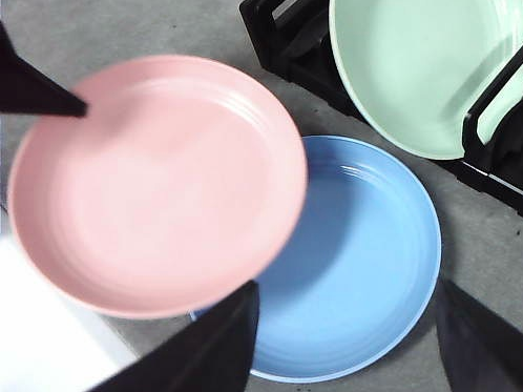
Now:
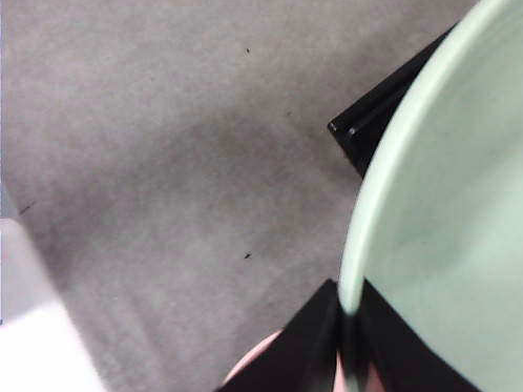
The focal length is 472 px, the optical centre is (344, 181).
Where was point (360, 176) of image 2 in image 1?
[276, 72]
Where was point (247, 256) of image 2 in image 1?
hidden
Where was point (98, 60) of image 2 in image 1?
[52, 58]
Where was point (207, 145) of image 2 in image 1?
hidden
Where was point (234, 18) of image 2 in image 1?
[162, 10]
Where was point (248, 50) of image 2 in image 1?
[175, 25]
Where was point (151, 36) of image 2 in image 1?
[96, 34]
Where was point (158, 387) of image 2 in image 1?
hidden
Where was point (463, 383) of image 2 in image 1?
on the gripper
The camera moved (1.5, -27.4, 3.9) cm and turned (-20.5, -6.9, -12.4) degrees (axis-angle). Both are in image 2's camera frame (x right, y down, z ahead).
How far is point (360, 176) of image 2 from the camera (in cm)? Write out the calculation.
In image 1: (276, 72)
Lens distortion: small
With the camera's turn undone = (276, 72) rotated by (20.5, 6.9, 12.4) degrees = (376, -137)
Disparity in y = -137 − 176 = -313 px
Pixels from centre = -137 − 181 = -318 px
Depth = (focal length × move down − pixels from centre × move ahead) ÷ disparity = (472 × (-27.4) − (-318) × 3.9) ÷ (-313) = (-12932.8 − (-1240.2)) ÷ (-313) = -11692.6 ÷ (-313) = 37.4 cm
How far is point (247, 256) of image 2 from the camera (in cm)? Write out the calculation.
In image 1: hidden, so can't triangulate
Estimated depth ≈ 38.3 cm
